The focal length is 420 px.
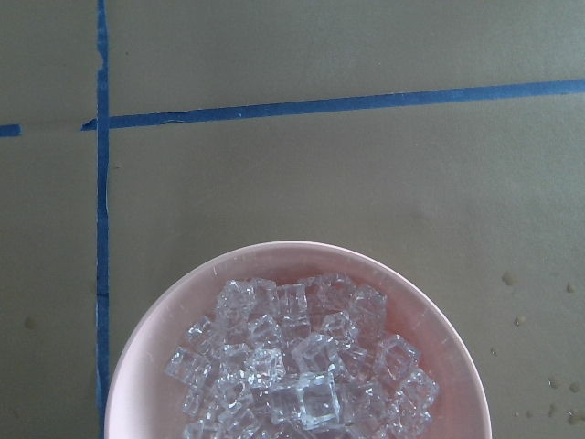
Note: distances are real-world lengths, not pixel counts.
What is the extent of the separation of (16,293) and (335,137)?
287 millimetres

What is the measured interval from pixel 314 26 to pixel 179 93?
122mm

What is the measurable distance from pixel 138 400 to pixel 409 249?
0.693 ft

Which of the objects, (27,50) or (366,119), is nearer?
(366,119)

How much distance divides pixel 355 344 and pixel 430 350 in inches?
1.90

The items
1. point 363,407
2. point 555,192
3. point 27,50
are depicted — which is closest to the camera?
point 363,407

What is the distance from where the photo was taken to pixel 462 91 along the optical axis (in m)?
0.328

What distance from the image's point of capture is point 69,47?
0.357m

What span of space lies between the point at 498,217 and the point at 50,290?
1.169 feet

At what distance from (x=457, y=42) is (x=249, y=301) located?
0.255 m

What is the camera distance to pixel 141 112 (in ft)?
1.139

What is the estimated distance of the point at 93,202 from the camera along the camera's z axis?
34.4cm

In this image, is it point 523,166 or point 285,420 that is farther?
point 523,166

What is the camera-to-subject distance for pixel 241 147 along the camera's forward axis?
0.339 metres

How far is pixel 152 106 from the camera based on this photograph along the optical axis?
34.7 centimetres

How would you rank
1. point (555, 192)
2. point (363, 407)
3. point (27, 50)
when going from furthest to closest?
1. point (27, 50)
2. point (555, 192)
3. point (363, 407)

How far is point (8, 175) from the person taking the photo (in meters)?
0.352

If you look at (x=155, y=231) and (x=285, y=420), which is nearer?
(x=285, y=420)

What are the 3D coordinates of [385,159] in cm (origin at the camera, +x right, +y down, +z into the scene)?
(7.1, -4.6, 32.8)

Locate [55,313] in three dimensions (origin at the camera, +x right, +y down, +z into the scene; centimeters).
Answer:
(-19.2, 7.6, 33.9)

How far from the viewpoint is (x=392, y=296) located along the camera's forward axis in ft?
0.832

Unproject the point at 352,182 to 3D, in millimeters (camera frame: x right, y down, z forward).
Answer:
(46, -28, 329)

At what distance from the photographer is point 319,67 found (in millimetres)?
338
